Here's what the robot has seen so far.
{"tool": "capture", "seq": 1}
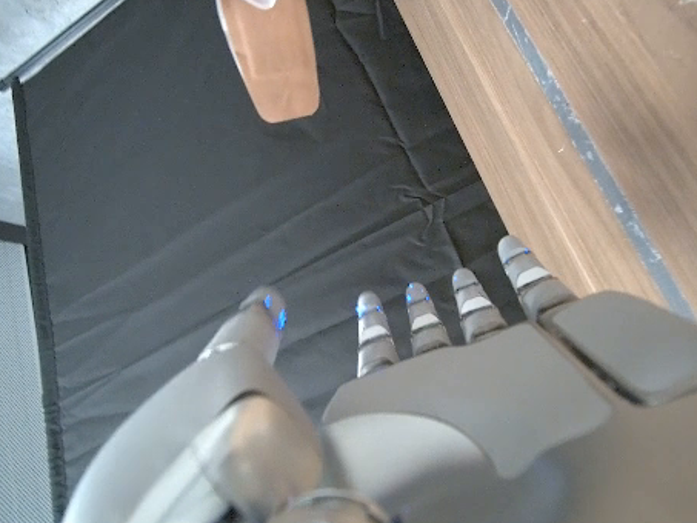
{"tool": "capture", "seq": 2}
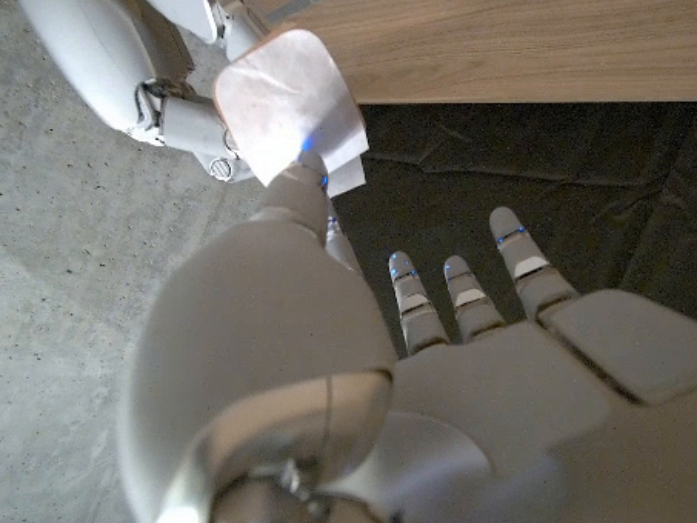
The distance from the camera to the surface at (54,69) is 690 mm.
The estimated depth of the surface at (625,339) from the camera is 60 mm.
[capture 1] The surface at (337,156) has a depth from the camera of 614 mm.
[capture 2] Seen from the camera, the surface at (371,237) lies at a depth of 736 mm.
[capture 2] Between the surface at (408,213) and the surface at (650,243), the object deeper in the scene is the surface at (408,213).
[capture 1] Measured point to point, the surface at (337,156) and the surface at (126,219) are 440 mm apart.
